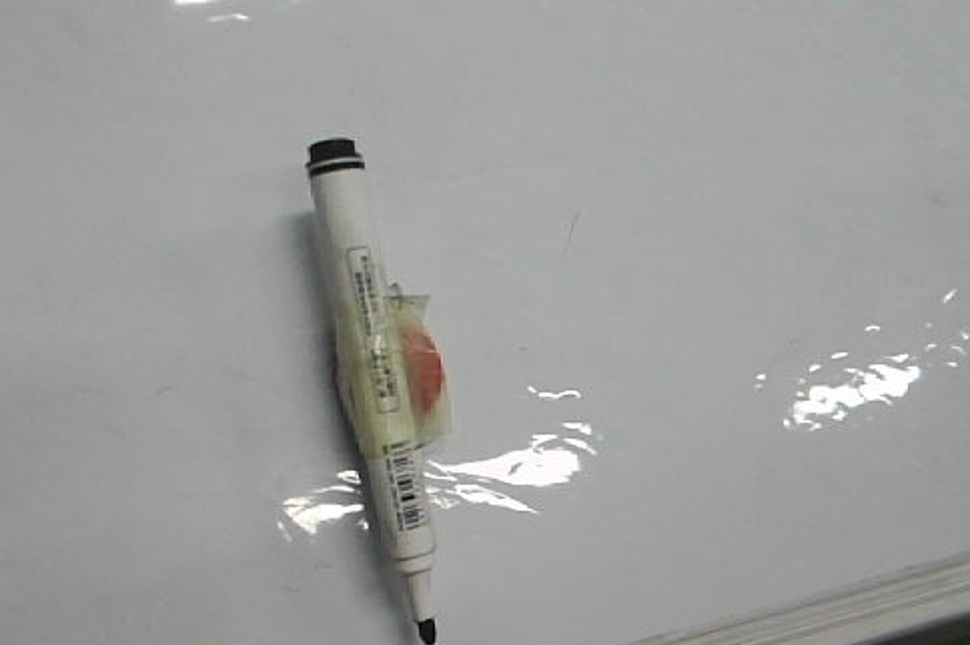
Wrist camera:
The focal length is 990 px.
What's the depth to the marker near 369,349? About 10.3 inches.
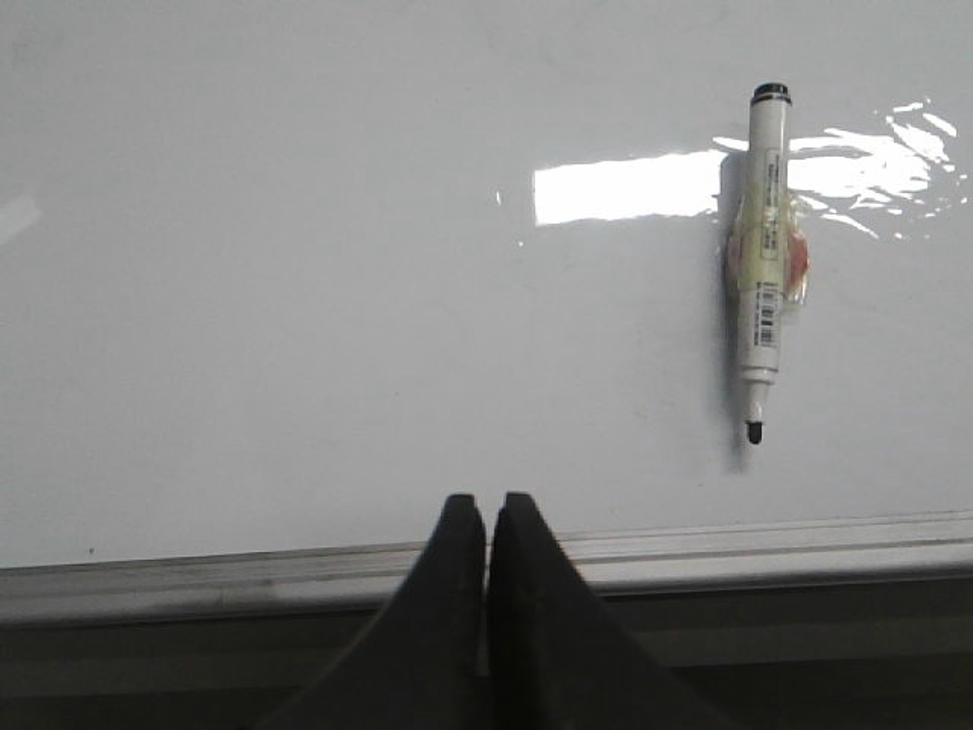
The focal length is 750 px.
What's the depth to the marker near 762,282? About 10.6 inches.
